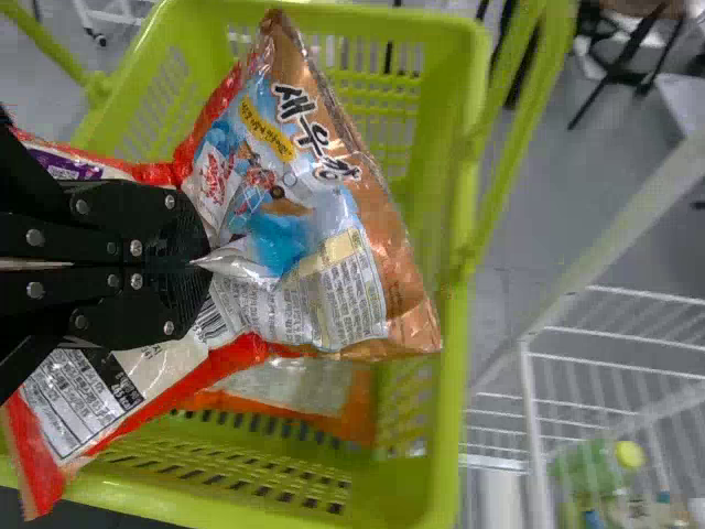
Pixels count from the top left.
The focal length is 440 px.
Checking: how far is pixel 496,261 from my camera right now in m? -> 1.39 m
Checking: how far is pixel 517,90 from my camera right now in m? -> 1.81 m
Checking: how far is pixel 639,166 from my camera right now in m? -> 1.69 m
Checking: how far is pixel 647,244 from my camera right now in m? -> 1.47 m
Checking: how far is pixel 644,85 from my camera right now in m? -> 1.95 m
